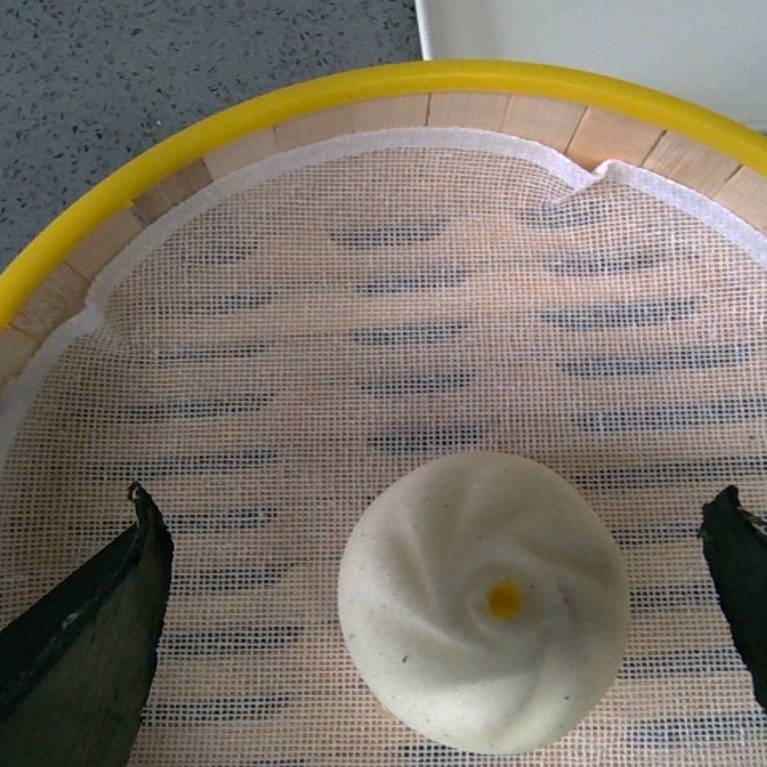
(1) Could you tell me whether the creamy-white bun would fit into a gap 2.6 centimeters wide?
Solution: No
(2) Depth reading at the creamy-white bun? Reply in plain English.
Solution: 10.8 centimeters from the camera.
